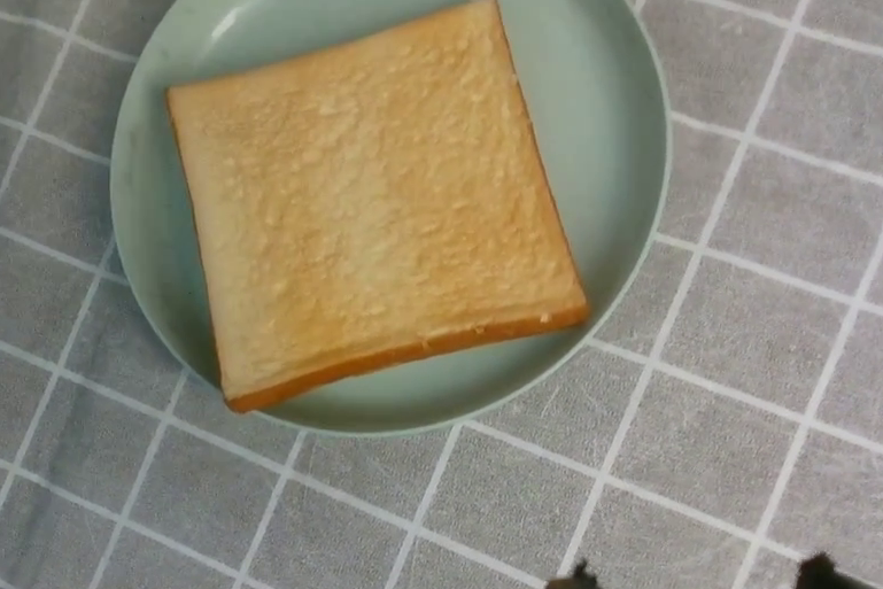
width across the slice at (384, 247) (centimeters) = 11
